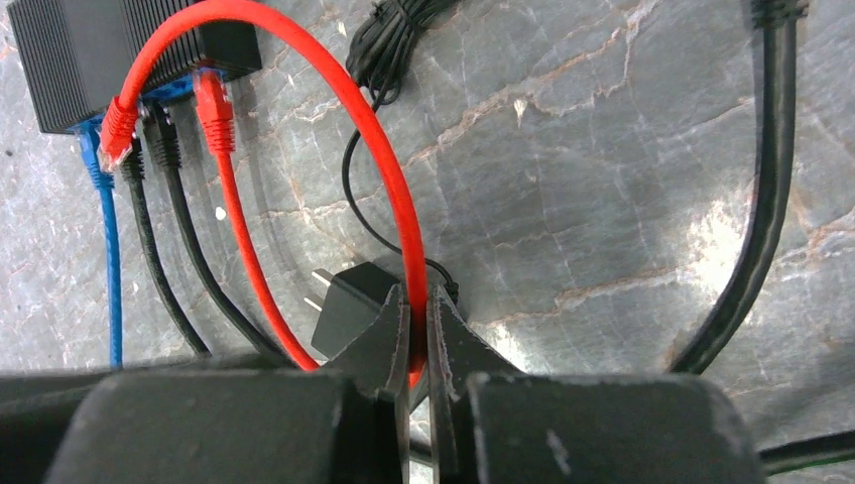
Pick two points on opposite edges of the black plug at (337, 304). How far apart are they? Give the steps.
True size ≈ 3.9 cm
Opposite edges: (311, 344), (366, 262)
Size in pixels = √((366 − 311)² + (344 − 262)²) = 99 px
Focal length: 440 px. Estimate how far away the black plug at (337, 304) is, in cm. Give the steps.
Depth = focal length × true size / size in pixels = 440 × 3.9 / 99 = 17.3 cm
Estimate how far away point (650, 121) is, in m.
0.128
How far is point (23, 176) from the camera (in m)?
0.305
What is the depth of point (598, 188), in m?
0.138
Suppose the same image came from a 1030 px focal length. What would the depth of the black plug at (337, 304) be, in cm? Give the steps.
Depth = focal length × true size / size in pixels = 1030 × 3.9 / 99 = 40.6 cm
